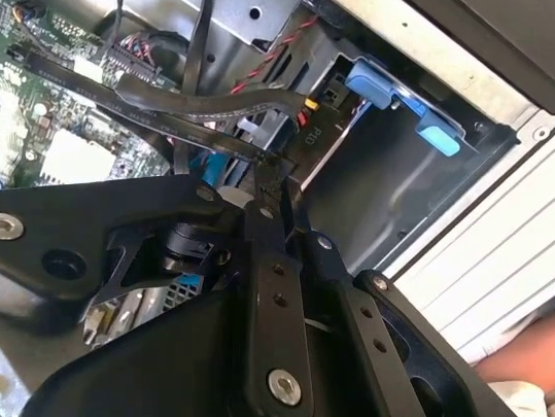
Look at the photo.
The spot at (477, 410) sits 83 mm from the camera.
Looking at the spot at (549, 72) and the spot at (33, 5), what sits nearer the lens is the spot at (549, 72).
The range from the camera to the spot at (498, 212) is 369 mm.
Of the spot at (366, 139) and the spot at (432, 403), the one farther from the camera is the spot at (366, 139).
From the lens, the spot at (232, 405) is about 64 mm away.
